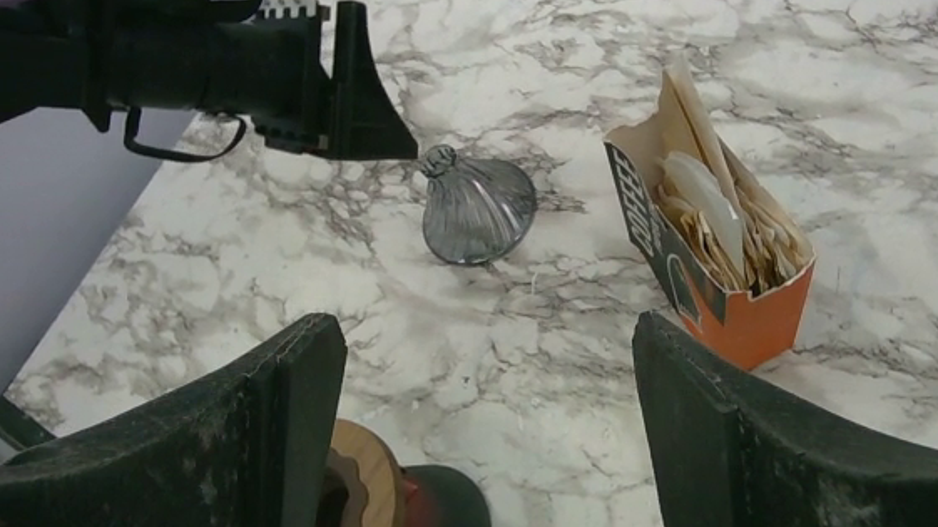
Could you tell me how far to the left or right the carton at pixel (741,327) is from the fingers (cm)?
Right 14.0 cm.

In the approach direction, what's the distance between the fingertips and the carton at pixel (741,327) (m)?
0.125 m.

